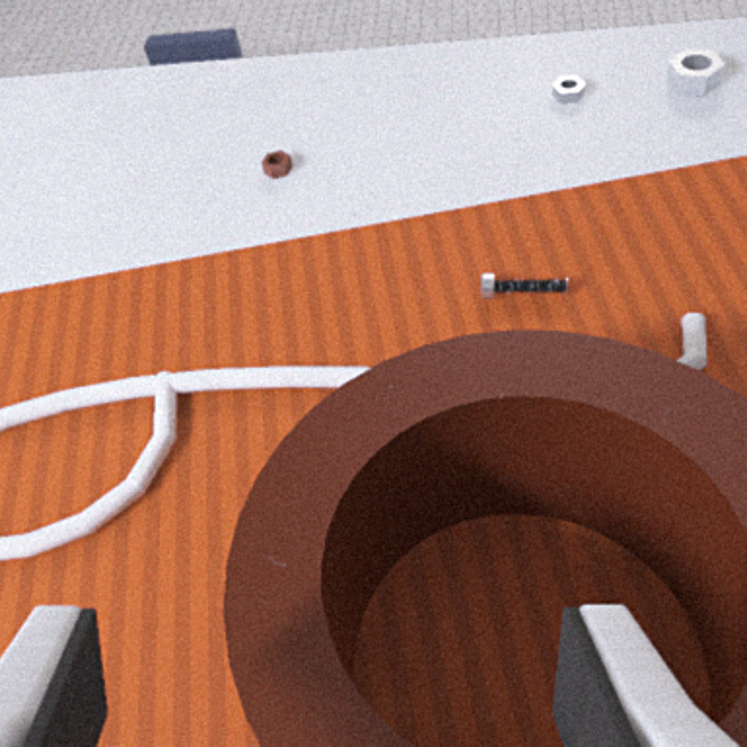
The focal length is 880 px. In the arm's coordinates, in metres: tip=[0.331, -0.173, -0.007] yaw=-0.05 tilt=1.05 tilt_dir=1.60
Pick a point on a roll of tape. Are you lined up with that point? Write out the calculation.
Roll of tape: at (526, 454)
Spot straight below the gripper: (351, 717)
Error right in the image ≈ 0.038 m
Error up in the image ≈ 0.062 m
Image right, in the arm's axes = (cos(yaw), sin(yaw)) = (cos(-0.05), sin(-0.05)) = (0.999, -0.050)
Image up, in the arm's axes = (-sin(yaw), cos(yaw)) = (0.050, 0.999)
Move = error right × image right + error up × image up = 0.038 × (0.999, -0.050) + 0.062 × (0.050, 0.999) = (0.041, 0.060) m
Goal = tip + move = (0.331, -0.173) + (0.041, 0.060) = (0.372, -0.113) m
Length of the move = √(0.041² + 0.060²) = 0.073 m
Lined up (within 0.02 m)? 0.073 ≥ 0.02, so no
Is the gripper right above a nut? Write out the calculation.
Nut: at (277, 164)
Spot straight below the gripper: (351, 717)
Error right in the image ≈ -0.029 m
Error up in the image ≈ 0.210 m
Image right, in the arm's axes = (cos(yaw), sin(yaw)) = (cos(-0.05), sin(-0.05)) = (0.999, -0.050)
Image up, in the arm's axes = (-sin(yaw), cos(yaw)) = (0.050, 0.999)
Move = error right × image right + error up × image up = -0.029 × (0.999, -0.050) + 0.210 × (0.050, 0.999) = (-0.018, 0.211) m
Goal = tip + move = (0.331, -0.173) + (-0.018, 0.211) = (0.313, 0.038) m
Length of the move = √((-0.018)² + 0.211²) = 0.212 m
Lined up (within 0.02 m)? 0.212 ≥ 0.02, so no
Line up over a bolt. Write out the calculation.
Bolt: at (520, 286)
Spot straight below the gripper: (351, 717)
Error right in the image ≈ 0.047 m
Error up in the image ≈ 0.136 m
Image right, in the arm's axes = (cos(yaw), sin(yaw)) = (cos(-0.05), sin(-0.05)) = (0.999, -0.050)
Image up, in the arm's axes = (-sin(yaw), cos(yaw)) = (0.050, 0.999)
Move = error right × image right + error up × image up = 0.047 × (0.999, -0.050) + 0.136 × (0.050, 0.999) = (0.054, 0.134) m
Goal = tip + move = (0.331, -0.173) + (0.054, 0.134) = (0.385, -0.039) m
Length of the move = √(0.054² + 0.134²) = 0.144 m
Lined up before the move (within 0.02 m)? 0.144 ≥ 0.02, so no
